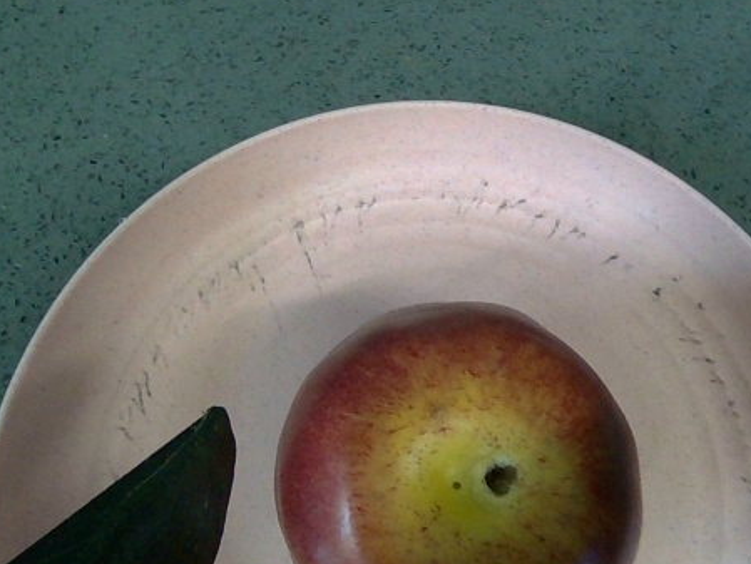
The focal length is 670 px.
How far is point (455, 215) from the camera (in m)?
0.222
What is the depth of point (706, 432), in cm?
19.7
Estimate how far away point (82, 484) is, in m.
0.169
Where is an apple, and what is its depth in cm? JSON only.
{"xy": [459, 496], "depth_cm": 11.4}
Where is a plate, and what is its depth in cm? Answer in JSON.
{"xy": [343, 218], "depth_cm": 21.6}
